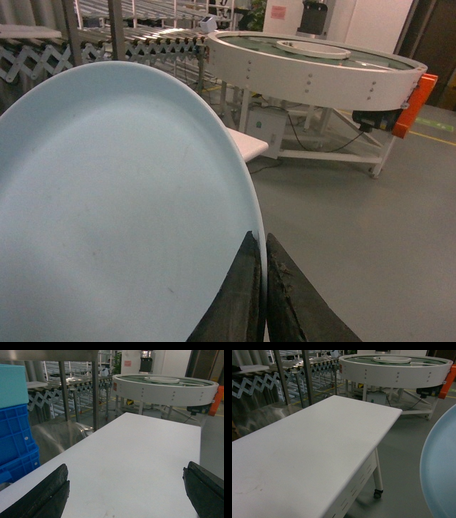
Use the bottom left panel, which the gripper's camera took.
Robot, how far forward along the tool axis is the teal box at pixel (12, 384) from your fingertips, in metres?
0.323 m
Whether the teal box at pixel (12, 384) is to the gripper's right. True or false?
False
